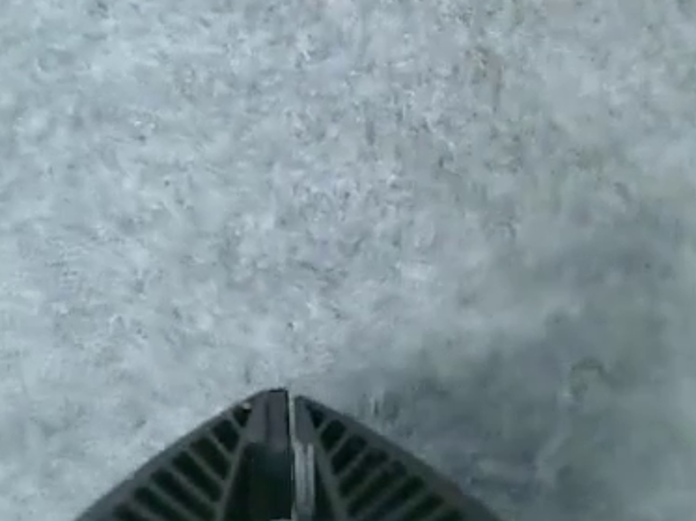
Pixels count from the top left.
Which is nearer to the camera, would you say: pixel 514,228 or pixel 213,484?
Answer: Closer: pixel 213,484
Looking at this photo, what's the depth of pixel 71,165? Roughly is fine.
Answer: Its depth is about 193 millimetres.
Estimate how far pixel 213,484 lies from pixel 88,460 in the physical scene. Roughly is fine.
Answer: Somewhere around 67 millimetres.
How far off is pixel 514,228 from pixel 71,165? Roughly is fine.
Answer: I get 101 millimetres.
